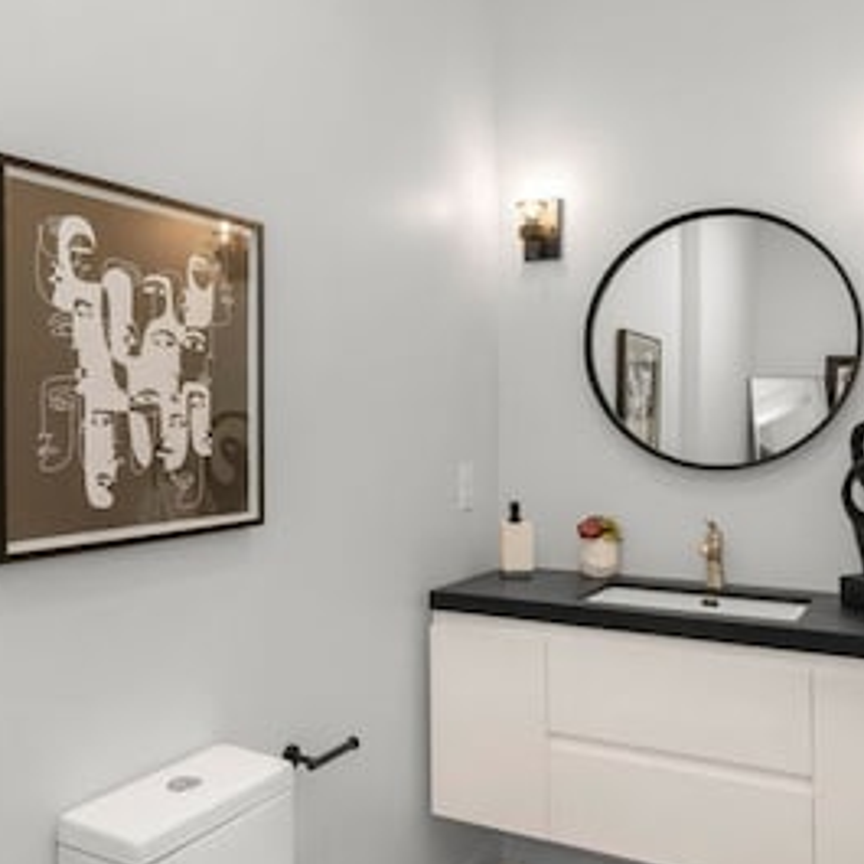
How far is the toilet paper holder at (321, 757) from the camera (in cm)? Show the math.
Endpoints: (280, 757), (361, 747)
Real size ≈ 17.0 cm
Size in the image = √((361 − 280)² + (757 − 747)²) = 82 px
Focal length ≈ 960 px
Distance = focal length × real size ÷ size in the image = 960 × 17.0 ÷ 82 = 199.0 cm
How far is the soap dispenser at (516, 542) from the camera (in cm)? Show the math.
Endpoints: (517, 500), (517, 575)
Real size ≈ 21.4 cm
Size in the image = 575 − 500 = 75 px
Distance = focal length × real size ÷ size in the image = 960 × 21.4 ÷ 75 = 273.9 cm
